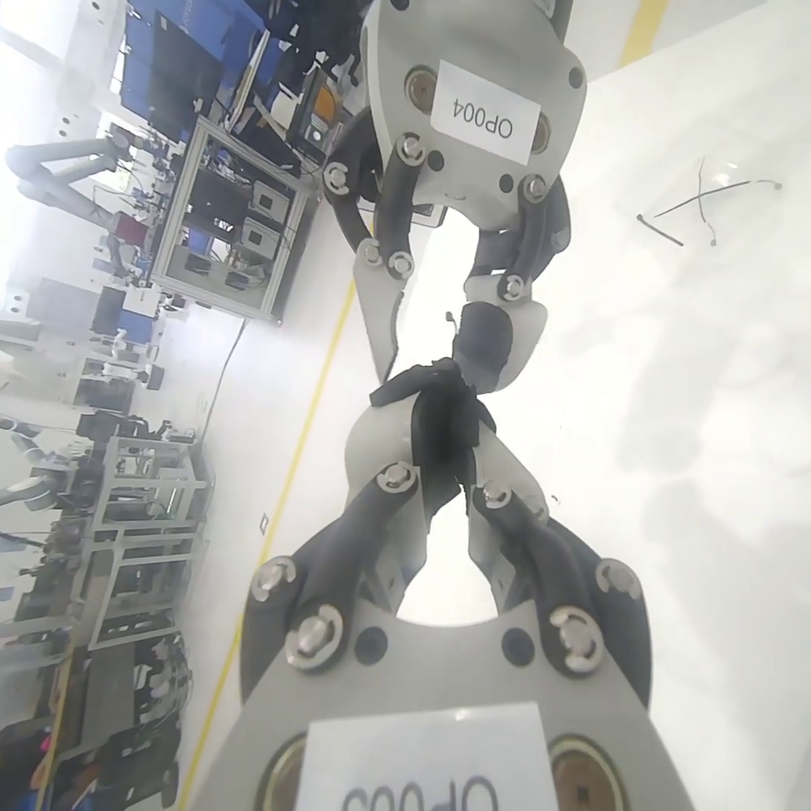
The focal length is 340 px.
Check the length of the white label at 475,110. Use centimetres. 3.5
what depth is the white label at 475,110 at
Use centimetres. 10.9
